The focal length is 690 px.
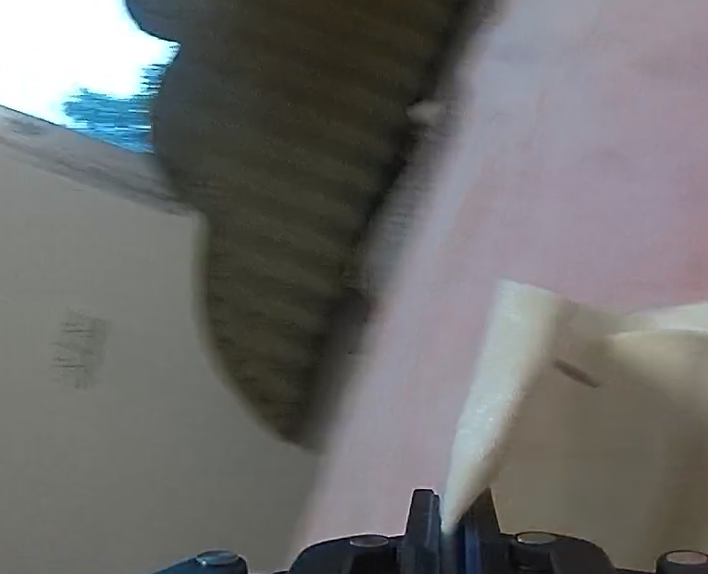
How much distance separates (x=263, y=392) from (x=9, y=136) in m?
0.88

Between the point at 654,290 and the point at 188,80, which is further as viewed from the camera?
the point at 188,80

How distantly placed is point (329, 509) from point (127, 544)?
1183 millimetres

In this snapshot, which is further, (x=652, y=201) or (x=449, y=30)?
(x=449, y=30)

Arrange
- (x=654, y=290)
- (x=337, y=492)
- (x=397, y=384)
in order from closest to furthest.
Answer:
(x=654, y=290)
(x=397, y=384)
(x=337, y=492)

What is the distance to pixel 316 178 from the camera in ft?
4.72

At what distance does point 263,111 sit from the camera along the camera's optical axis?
1421 millimetres

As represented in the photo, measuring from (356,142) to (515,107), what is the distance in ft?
3.09

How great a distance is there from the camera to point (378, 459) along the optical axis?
53.6 cm

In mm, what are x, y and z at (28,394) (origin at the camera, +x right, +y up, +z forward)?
(-806, -242, 1550)

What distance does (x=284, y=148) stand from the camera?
143.2 centimetres

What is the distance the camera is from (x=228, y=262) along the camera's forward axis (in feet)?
4.80

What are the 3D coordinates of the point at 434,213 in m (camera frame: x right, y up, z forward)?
(0.076, 0.071, 0.656)

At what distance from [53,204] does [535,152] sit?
53.45 inches

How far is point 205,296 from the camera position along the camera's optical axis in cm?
147.6

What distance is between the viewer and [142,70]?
4.891ft

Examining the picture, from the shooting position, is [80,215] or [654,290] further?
[80,215]

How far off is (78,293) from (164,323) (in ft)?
0.74

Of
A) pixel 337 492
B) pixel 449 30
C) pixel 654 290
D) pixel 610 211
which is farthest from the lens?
pixel 449 30

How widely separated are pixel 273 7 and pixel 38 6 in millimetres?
620

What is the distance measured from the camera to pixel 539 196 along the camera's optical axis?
0.39 m

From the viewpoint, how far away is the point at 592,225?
1.017 feet

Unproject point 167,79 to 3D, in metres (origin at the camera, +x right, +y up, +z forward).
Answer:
(-0.407, 0.447, 1.411)
